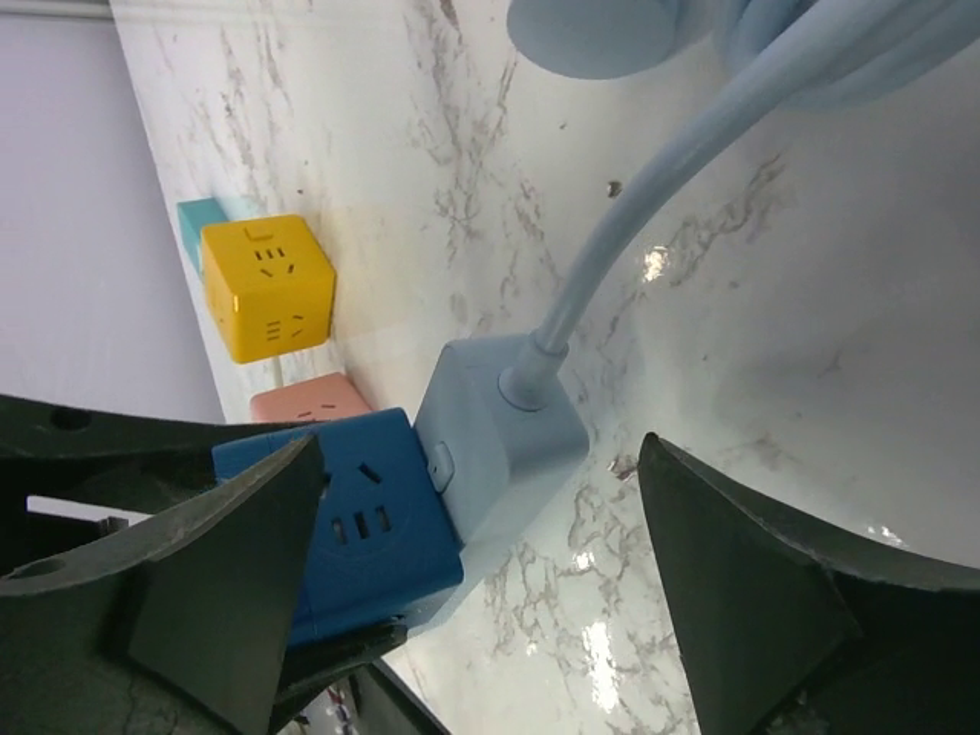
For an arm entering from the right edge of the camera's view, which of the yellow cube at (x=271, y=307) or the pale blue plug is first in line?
the pale blue plug
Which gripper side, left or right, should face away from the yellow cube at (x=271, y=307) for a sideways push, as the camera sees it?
right
